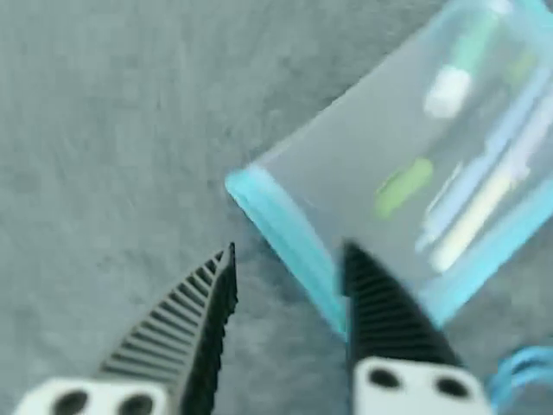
The picture puts point <112, 379> at a depth of 0.078 metres.
Seen from the camera, point <210, 21> lies at a depth of 0.234 metres.
Point <381, 274> appears at a camera distance of 0.116 metres.
The camera sees point <249, 25> at a depth of 0.235 metres.
